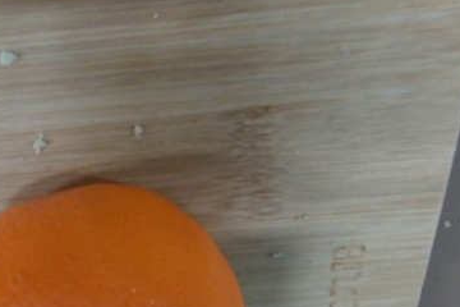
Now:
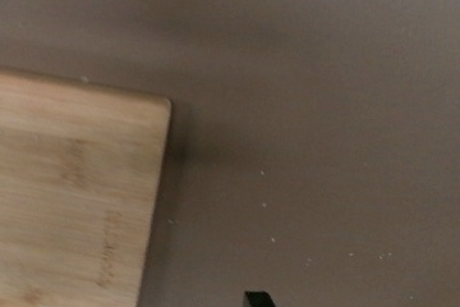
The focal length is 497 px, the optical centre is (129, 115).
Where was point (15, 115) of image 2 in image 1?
[76, 92]
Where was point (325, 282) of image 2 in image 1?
out of view
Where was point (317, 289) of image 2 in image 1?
out of view
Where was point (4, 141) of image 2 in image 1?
[61, 163]
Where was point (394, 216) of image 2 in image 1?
out of view
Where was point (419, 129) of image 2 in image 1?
out of view
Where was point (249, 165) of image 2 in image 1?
out of view
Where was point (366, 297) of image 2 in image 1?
out of view
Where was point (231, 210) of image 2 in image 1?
out of view
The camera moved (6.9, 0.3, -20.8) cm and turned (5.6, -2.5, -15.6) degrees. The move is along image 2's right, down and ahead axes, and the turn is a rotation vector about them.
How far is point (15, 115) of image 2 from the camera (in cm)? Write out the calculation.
In image 1: (76, 92)
Lens distortion: small
With the camera's turn undone = (76, 92) rotated by (-5.6, 2.5, 15.6) degrees = (99, 130)
Parallax in x = 99 − 15 = 84 px
Pixels from centre = 99 − 129 = -30 px
Depth = (focal length × move right − pixels from centre × move ahead) / parallax = (497 × 6.9 − (-30) × (-20.8)) / 84 = (3429.3 − 624) / 84 = 2805.3 / 84 = 33.4 cm
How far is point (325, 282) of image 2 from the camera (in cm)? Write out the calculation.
In image 1: out of view, so can't triangulate
Estimated depth ≈ 36.0 cm
